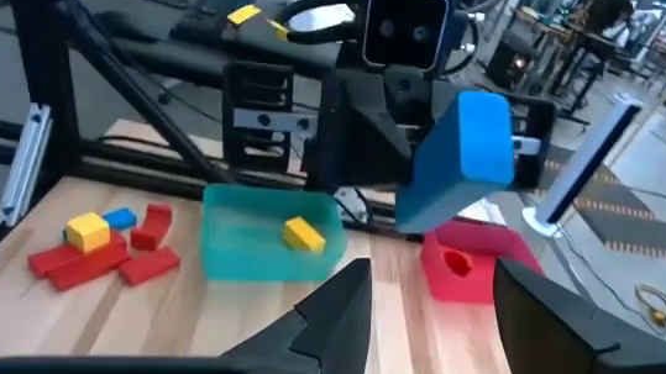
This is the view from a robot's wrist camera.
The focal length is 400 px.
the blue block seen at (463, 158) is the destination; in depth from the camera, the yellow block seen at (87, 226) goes closer
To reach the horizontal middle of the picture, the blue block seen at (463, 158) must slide left.
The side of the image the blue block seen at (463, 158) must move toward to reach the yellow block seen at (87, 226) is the left.
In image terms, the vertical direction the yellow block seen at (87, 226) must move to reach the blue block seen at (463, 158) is up.
